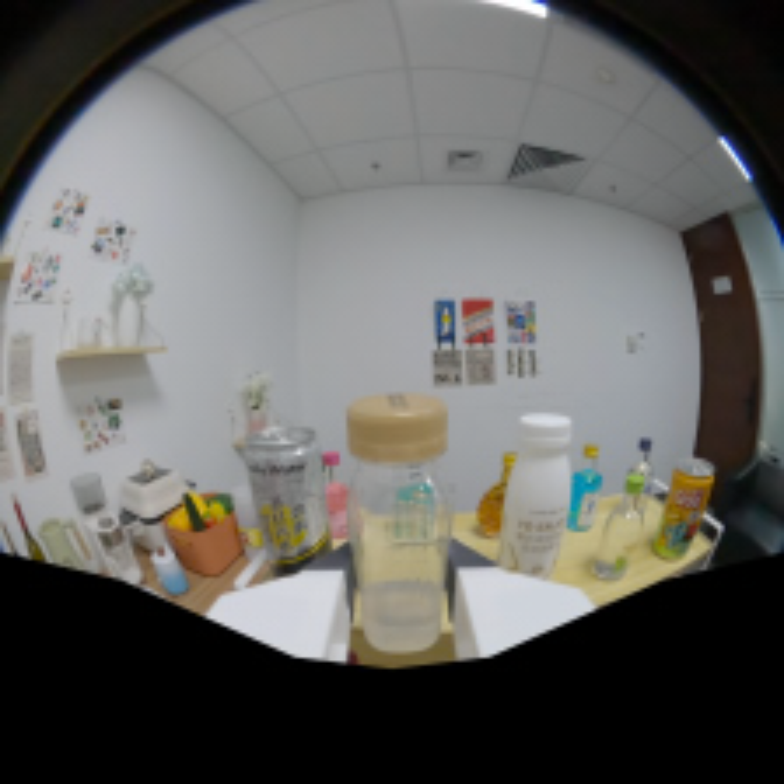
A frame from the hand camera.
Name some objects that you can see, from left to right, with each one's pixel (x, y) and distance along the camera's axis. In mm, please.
light blue bottle: [169, 572]; 467 mm
orange basket: [218, 547]; 602 mm
white vase: [257, 418]; 1367 mm
silver beverage can: [285, 463]; 182 mm
pink bottle: [334, 495]; 309 mm
clear glass bottle: [491, 505]; 293 mm
white plastic bottle: [537, 498]; 182 mm
blue liquid bottle: [586, 484]; 267 mm
clear glass bottle: [624, 526]; 172 mm

